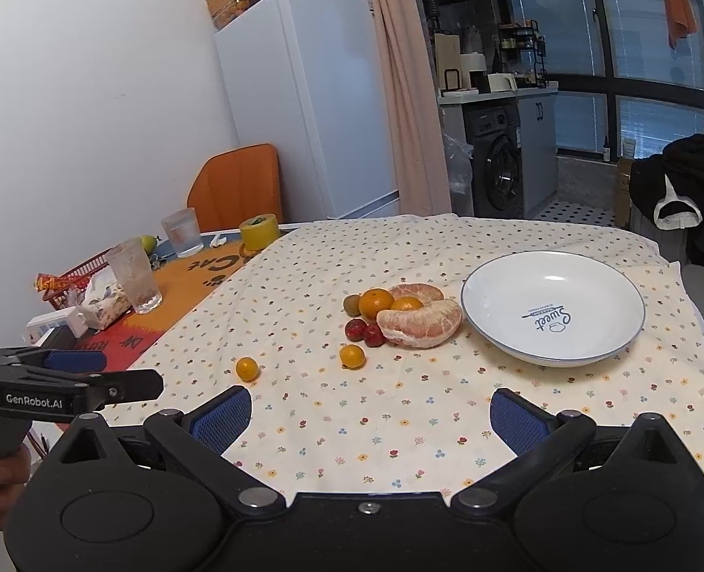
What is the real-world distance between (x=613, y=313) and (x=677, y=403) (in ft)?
0.435

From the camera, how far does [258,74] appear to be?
45.50 inches

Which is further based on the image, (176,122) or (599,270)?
(176,122)

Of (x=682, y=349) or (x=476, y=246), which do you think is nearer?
(x=682, y=349)

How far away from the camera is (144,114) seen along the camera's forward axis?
1174 mm

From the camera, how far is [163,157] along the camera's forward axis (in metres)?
1.282

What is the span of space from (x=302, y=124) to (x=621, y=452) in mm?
1238

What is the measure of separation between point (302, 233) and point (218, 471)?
704 millimetres

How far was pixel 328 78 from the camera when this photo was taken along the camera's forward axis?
108.1 cm

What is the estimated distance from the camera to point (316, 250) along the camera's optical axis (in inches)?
26.27

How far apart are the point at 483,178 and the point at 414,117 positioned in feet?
2.067

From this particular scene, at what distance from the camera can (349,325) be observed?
0.419 metres

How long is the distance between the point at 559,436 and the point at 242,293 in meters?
0.535

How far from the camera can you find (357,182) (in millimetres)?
1277

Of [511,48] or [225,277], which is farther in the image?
[511,48]

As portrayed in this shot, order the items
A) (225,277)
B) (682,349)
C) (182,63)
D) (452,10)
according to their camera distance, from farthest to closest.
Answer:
(452,10) > (182,63) > (225,277) > (682,349)

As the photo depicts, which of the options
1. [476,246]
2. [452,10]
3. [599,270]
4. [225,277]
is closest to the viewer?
[599,270]

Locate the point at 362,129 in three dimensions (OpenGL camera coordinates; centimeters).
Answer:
(3.2, 55.0, -123.0)

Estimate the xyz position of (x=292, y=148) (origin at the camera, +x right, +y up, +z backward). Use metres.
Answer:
(-0.209, 0.479, -1.228)

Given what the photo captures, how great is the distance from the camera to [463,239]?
1.890 feet

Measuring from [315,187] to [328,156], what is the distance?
0.121 m

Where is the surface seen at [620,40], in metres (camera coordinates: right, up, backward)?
(1.800, 1.727, -1.625)

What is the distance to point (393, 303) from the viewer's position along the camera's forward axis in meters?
0.418
